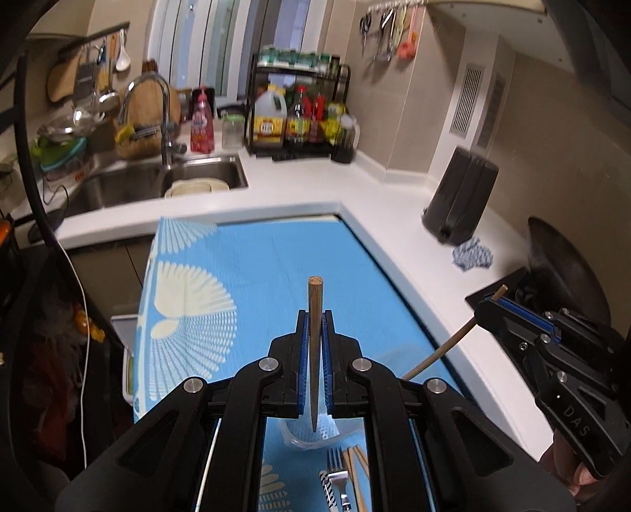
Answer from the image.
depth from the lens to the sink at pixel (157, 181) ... 68.0 centimetres
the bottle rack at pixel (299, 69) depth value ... 71.7 centimetres
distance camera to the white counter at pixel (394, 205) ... 68.9 centimetres
